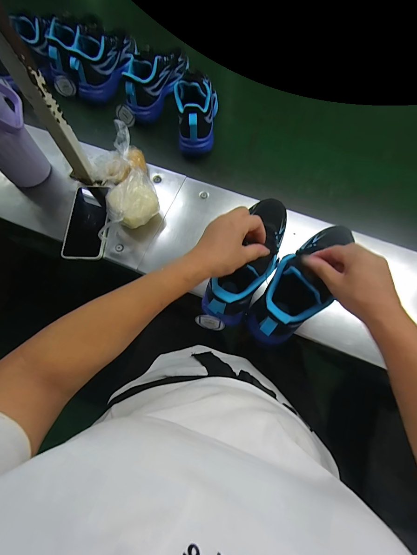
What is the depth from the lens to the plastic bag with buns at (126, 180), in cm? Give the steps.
Edge pixels: (114, 120), (146, 223)
True size across the view ≈ 22.0 cm
Apparent size = √((146 - 114)² + (223 - 120)²) = 108 px
Focal length ≈ 260 px
Distance = focal length × true size / apparent size = 260 × 22.0 / 108 = 53.0 cm
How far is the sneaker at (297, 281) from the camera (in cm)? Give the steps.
Edge pixels: (247, 328), (354, 241)
True size across the view ≈ 21.8 cm
Apparent size = √((354 - 247)² + (328 - 241)²) = 138 px
Distance = focal length × true size / apparent size = 260 × 21.8 / 138 = 41.1 cm
